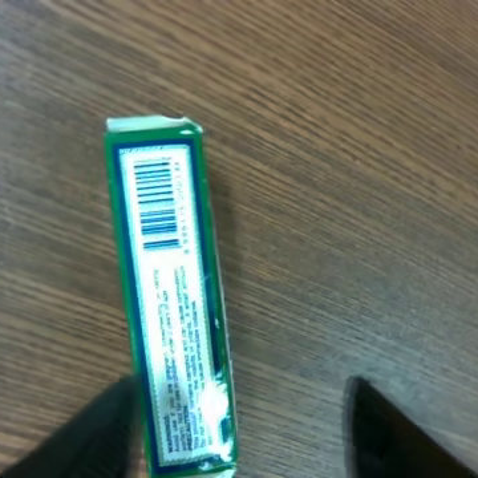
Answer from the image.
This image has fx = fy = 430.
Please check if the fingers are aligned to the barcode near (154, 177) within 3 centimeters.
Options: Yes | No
No
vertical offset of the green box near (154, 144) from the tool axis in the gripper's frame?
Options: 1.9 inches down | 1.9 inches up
1.9 inches up
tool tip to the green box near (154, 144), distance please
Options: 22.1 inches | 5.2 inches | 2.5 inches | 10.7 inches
2.5 inches
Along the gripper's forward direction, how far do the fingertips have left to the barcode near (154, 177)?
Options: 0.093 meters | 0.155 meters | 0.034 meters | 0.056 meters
0.034 meters
